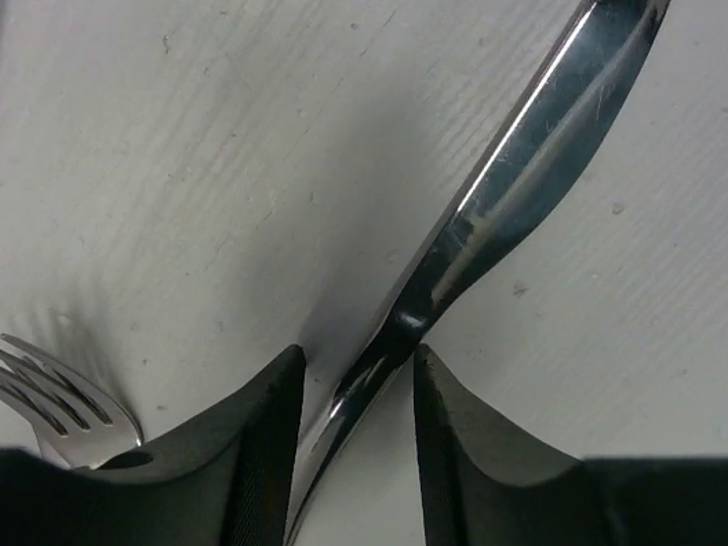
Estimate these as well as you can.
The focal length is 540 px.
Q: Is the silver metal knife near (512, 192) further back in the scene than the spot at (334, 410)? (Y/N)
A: N.
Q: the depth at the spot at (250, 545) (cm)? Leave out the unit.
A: 9.1
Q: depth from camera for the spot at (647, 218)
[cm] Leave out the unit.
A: 13.5
